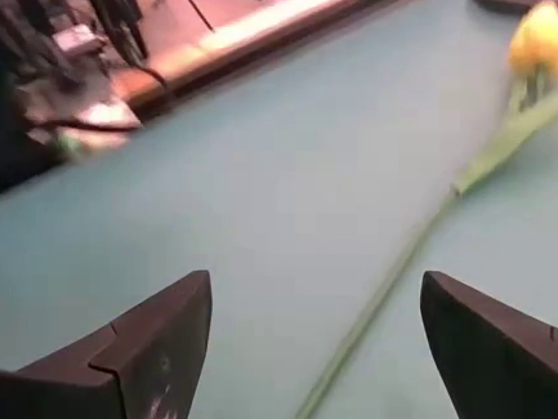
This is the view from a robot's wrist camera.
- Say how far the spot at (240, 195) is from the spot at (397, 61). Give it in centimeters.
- It's about 16.3 cm.
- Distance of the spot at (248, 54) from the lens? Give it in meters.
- Close to 0.363 m.
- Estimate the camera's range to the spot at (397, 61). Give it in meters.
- Approximately 0.309 m.
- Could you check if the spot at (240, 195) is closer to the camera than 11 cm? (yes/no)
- no
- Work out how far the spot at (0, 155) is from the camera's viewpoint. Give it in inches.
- Depth: 10.3 in.
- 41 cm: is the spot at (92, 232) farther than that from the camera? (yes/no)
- no
